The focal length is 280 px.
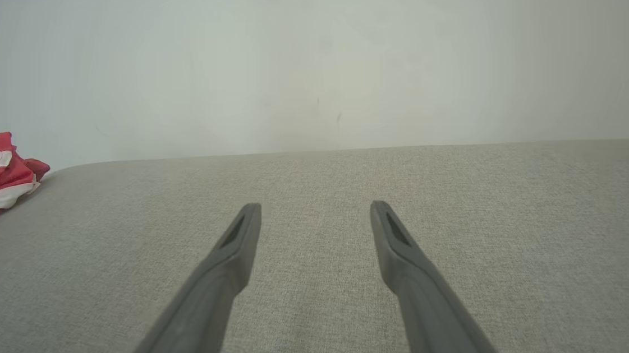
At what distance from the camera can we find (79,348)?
165 millimetres

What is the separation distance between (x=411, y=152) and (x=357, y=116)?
19.7cm

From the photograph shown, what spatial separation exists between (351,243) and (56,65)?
0.804 m

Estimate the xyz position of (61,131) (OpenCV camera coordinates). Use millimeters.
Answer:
(-655, -116, 723)

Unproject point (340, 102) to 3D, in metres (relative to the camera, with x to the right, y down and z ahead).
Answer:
(0.049, -0.134, 0.513)

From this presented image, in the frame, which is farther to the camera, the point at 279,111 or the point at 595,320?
the point at 279,111

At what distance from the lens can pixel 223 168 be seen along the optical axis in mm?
378

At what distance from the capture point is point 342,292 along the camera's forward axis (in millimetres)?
168

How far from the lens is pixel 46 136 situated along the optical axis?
745 mm

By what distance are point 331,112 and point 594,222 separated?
1.356ft

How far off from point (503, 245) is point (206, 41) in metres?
0.561

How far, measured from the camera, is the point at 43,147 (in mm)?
767

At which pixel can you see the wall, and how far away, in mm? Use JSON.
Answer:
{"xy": [325, 64], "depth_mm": 493}

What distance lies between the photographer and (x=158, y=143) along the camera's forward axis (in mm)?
658

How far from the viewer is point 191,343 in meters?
0.057

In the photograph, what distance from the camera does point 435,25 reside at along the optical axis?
0.426 m

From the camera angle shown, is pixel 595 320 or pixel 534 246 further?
pixel 534 246

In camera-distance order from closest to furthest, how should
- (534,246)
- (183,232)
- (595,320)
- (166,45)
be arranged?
(595,320)
(534,246)
(183,232)
(166,45)
